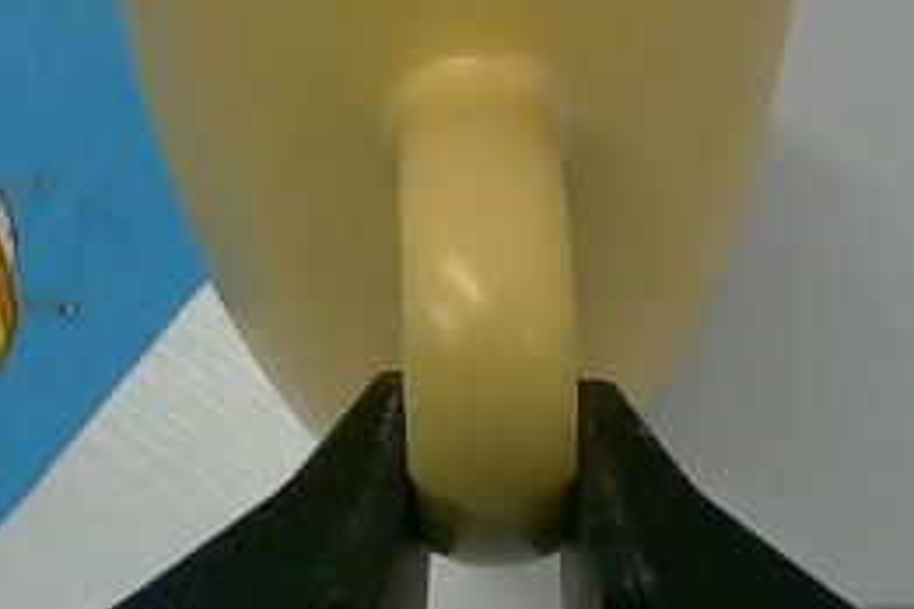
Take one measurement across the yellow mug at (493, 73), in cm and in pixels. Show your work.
Real size ≈ 7.1 cm
Edge pixels: (119, 3), (763, 124)
Apparent size = √((763 − 119)² + (124 − 3)²) = 655 px
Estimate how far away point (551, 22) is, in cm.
12.6
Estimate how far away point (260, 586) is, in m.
0.087
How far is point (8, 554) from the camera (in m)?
0.248
